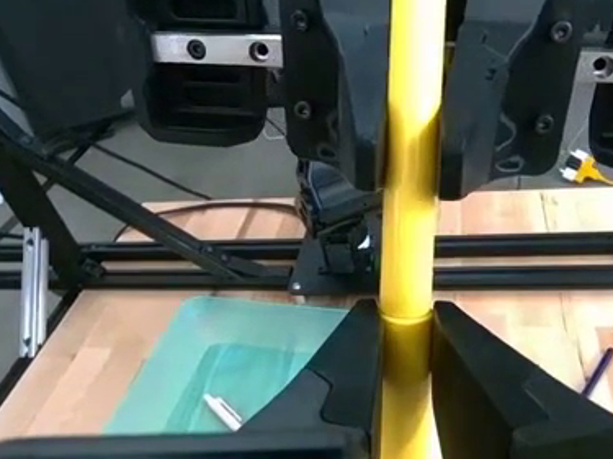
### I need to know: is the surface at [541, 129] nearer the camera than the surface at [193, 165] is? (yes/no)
yes

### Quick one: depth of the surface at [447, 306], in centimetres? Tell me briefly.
Estimated at 10 centimeters.

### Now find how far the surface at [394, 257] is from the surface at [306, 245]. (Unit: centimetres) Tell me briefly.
Straight line: 57 centimeters.

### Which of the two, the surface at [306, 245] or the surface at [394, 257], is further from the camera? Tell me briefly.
The surface at [306, 245] is the farther one.

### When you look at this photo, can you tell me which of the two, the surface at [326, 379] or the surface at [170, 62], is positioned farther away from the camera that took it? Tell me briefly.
The surface at [170, 62] is further.

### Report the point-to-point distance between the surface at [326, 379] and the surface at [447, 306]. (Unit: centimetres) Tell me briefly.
I'd say 4 centimeters.

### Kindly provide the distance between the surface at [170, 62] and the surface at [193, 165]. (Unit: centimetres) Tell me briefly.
The distance is about 263 centimeters.

